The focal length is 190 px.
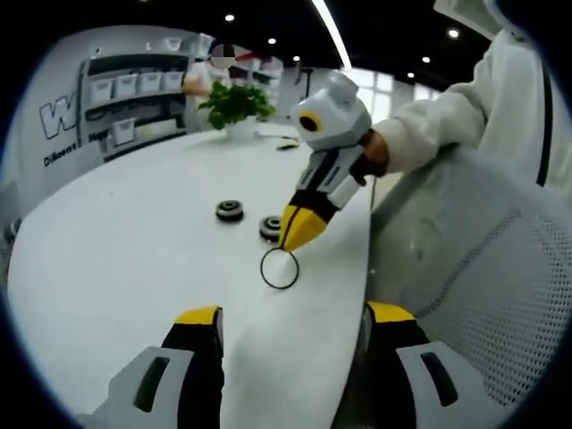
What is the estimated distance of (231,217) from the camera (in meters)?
0.27

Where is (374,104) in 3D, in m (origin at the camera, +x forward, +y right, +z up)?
(3.964, 2.178, 3.026)

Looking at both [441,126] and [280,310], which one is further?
[441,126]

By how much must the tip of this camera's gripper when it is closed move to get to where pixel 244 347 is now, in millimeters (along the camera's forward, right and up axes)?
(12, -42, -47)

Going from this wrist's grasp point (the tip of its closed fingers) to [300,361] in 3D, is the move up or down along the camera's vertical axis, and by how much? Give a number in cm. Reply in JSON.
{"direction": "down", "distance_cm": 5.5}

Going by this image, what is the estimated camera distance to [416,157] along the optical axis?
0.22 meters

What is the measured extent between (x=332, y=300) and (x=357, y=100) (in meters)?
0.21

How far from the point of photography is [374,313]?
90 mm

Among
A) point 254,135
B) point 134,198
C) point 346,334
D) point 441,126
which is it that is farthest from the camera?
point 254,135

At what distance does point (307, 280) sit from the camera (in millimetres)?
197

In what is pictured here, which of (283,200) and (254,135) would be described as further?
(254,135)

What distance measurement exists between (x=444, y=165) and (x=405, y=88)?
542.1 cm

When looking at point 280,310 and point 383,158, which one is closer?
point 280,310

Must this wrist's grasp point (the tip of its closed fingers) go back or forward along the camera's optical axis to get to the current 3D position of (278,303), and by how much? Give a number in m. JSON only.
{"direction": "forward", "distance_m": 0.054}

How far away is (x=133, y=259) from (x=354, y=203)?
1.272ft

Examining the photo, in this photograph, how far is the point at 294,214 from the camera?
200 millimetres

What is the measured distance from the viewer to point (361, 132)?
176 millimetres

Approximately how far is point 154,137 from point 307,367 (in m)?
2.62

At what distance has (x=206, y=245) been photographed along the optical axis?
0.743 feet

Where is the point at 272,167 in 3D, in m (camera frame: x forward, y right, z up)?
(0.507, -0.052, 0.143)

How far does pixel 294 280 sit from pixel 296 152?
583 mm

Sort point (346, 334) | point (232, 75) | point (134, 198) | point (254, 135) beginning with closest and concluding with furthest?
point (346, 334) < point (134, 198) < point (254, 135) < point (232, 75)

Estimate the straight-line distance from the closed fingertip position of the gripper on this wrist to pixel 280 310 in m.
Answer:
0.06

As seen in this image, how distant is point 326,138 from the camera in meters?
0.19

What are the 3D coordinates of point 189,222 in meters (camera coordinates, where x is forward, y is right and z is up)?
(0.263, -0.155, -0.005)

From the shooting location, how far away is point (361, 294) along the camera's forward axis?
0.18 meters

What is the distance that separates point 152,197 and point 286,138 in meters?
0.78
